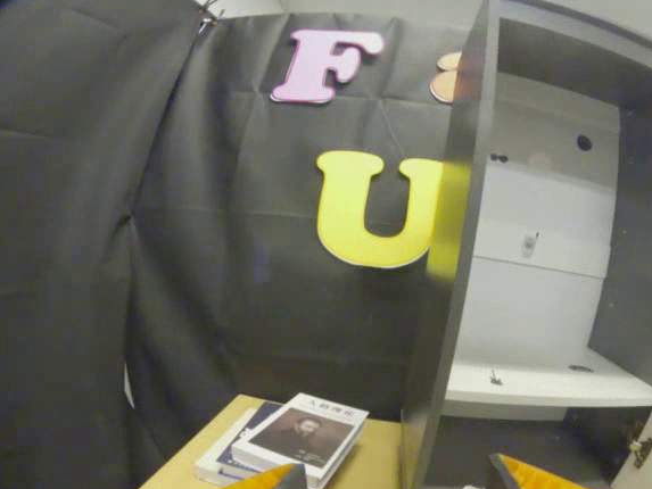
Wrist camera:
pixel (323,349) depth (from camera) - 0.860 m
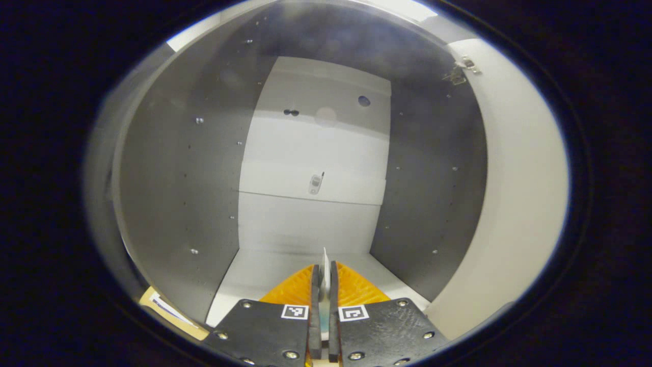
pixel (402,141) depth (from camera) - 0.350 m
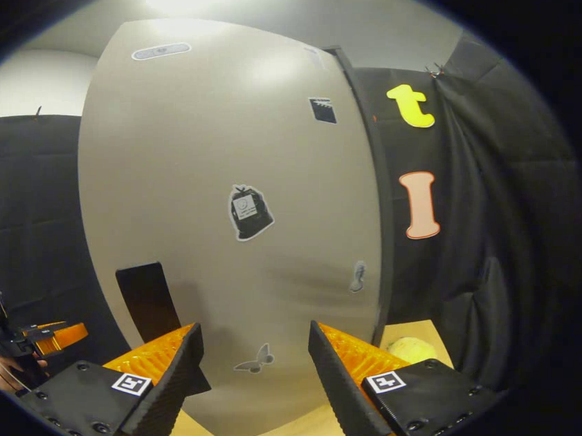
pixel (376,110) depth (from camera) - 0.796 m
